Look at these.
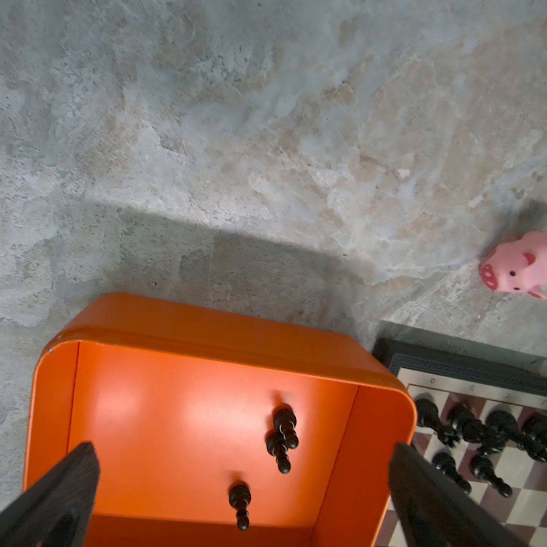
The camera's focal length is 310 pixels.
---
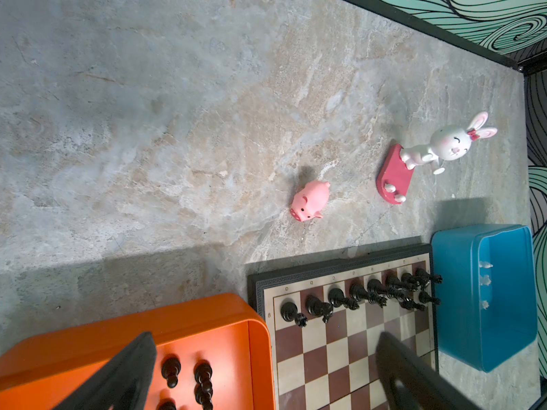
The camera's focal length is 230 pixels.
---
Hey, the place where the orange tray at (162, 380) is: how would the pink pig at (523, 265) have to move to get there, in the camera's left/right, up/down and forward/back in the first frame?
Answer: left: 0.220 m, down: 0.068 m, forward: 0.011 m
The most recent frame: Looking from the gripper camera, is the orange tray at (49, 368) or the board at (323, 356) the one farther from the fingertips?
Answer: the board
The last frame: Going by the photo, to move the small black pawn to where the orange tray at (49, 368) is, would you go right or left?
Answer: left
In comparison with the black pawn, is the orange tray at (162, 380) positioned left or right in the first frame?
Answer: left
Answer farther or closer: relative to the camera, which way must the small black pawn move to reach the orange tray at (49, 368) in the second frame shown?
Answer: closer
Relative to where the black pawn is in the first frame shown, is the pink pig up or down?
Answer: up
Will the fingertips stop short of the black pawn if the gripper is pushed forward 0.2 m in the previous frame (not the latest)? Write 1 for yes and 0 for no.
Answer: 0
